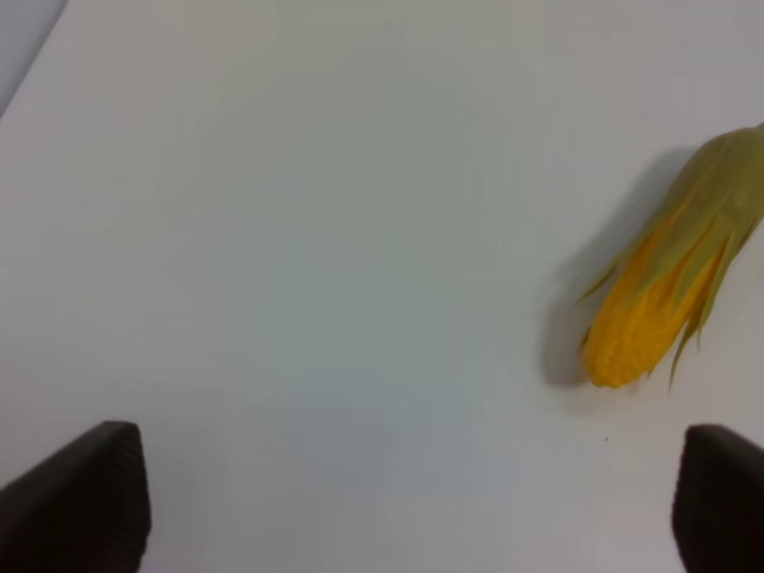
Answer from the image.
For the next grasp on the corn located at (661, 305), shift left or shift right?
Compared with the jaws, the corn located at (661, 305) is off to the right.

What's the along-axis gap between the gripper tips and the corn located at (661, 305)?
The fingertips would come level with the corn located at (661, 305) after a forward move of 21.8 cm.

